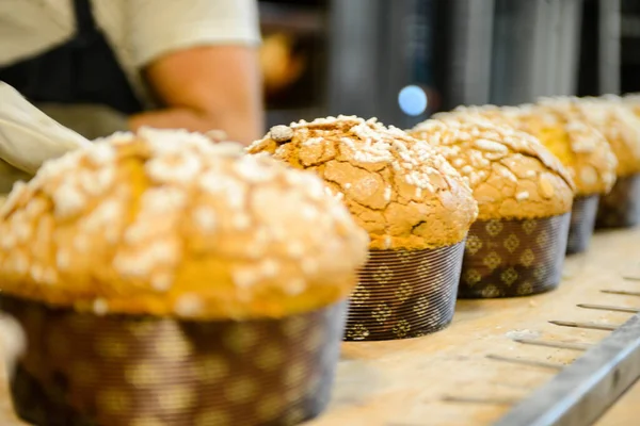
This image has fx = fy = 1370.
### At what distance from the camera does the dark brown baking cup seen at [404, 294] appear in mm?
1099 mm.

